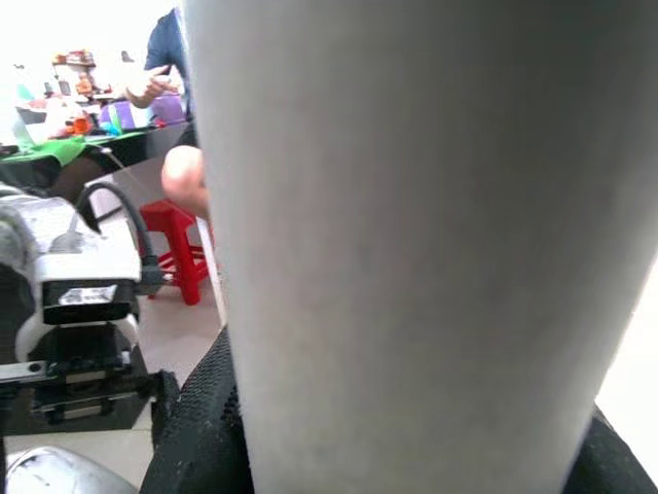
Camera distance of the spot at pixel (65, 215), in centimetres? 29.2 cm
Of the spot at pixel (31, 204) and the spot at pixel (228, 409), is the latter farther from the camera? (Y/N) N
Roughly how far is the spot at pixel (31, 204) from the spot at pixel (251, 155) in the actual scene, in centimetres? 32.7 cm
